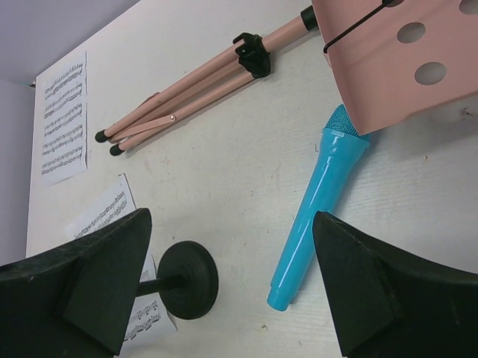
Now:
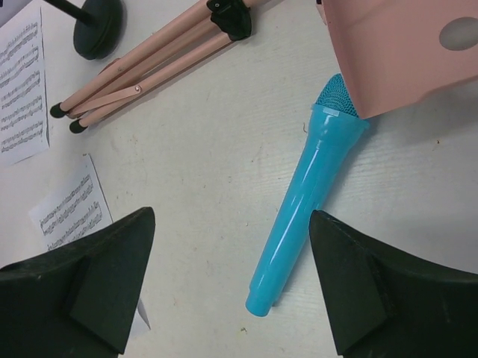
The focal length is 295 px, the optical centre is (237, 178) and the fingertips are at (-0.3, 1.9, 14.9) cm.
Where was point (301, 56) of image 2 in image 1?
[312, 90]
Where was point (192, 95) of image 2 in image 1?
[219, 122]
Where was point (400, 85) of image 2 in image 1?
[388, 111]
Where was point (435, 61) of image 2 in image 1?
[412, 94]
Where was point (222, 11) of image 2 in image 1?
[248, 55]
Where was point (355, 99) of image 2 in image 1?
[355, 120]
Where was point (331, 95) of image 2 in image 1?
[337, 120]
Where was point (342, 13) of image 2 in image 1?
[344, 61]
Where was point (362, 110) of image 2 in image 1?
[361, 130]
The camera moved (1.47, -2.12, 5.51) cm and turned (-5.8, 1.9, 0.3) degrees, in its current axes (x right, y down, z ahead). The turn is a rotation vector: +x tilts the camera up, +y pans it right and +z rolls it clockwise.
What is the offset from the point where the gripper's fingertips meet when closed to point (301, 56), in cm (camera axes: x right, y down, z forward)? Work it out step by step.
Same point in image 1: (312, 90)
Lens distortion: small
Corrected for the turn = (312, 90) rotated by (5.8, -1.9, -0.3) degrees = (304, 57)
Disparity in x = 304 - 301 = 3 px, too small to triangulate
Estimated depth ≈ 29.5 cm
Right of the camera = (x - centre x) * depth / focal length = (301 - 237) * 29.5 / 295 = 6.4 cm
Down from the camera = (y - centre y) * depth / focal length = (56 - 178) * 29.5 / 295 = -12.2 cm
From the fingertips = (right, down, depth) - fingertips = (6.4, -12.2, 29.5) - (-0.3, 1.9, 14.9) = (6.7, -14.1, 14.6) cm
If I closed now, would that point be between the fingertips? no
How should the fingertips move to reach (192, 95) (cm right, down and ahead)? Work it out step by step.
Same point in image 1: (219, 122)
Lens distortion: small
Corrected for the turn = (219, 122) rotated by (5.8, -1.9, -0.3) degrees = (208, 90)
Disparity in x = 208 - 192 = 16 px
Pixels from centre = 208 - 237 = -29 px
Depth = (focal length * move right - pixels from centre * move ahead) / disparity = (295 * 1.47 - (-29) * 5.51) / 16 = (433.65 - (-159.79)) / 16 = 593.44 / 16 = 37.1 cm
Right of the camera = (x - centre x) * depth / focal length = (192 - 237) * 37.1 / 295 = -5.7 cm
Down from the camera = (y - centre y) * depth / focal length = (95 - 178) * 37.1 / 295 = -10.4 cm
From the fingertips = (right, down, depth) - fingertips = (-5.7, -10.4, 37.1) - (-0.3, 1.9, 14.9) = (-5.4, -12.3, 22.2) cm
If I closed now, would that point be between the fingertips? no
